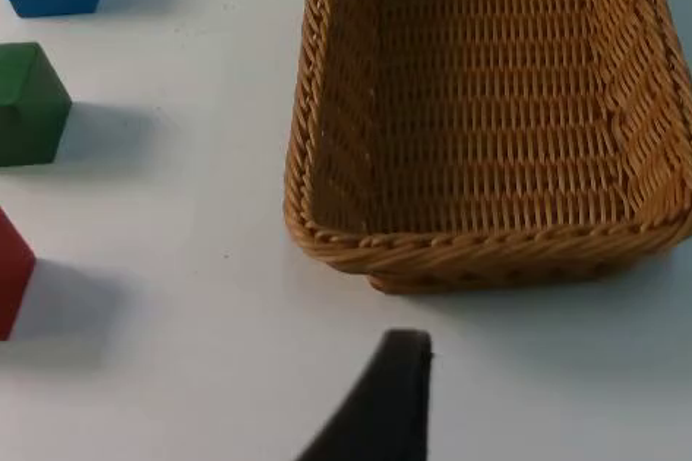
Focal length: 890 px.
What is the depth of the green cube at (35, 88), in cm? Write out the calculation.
True span ≈ 6.8 cm
Edges: (35, 43), (35, 163)
Apparent span = 163 - 43 = 120 px
Depth = focal length × true span / apparent span = 890 × 6.8 / 120 = 50.4 cm
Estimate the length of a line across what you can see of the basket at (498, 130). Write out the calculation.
True span ≈ 19.9 cm
Edges: (297, 88), (686, 70)
Apparent span = √((686 - 297)² + (88 - 70)²) = 389 px
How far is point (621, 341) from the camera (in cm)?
43.1
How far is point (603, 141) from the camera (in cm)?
50.6
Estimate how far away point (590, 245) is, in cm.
39.4
